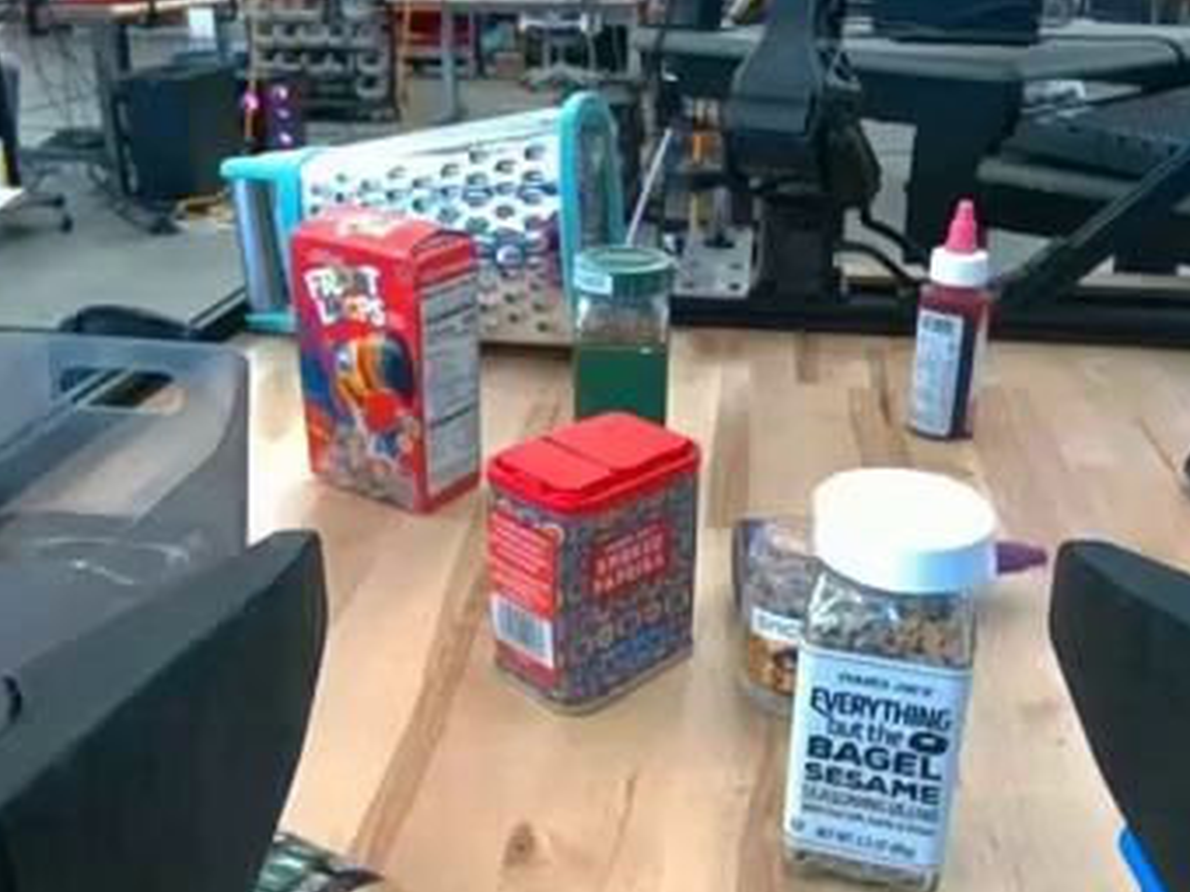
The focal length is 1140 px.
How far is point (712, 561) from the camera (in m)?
0.500
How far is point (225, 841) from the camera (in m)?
0.086
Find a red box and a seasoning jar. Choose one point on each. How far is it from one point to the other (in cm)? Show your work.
Red box: at (383, 264), depth ≈ 49.6 cm
Seasoning jar: at (904, 526), depth ≈ 29.9 cm
Offset across the image ≈ 19.6 cm
Depth offset = 49.6 - 29.9 = 19.7 cm
Total distance = √(offset across the image² + depth offset²) = √(19.6² + 19.7²) = 27.8 cm
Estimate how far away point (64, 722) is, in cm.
6.8
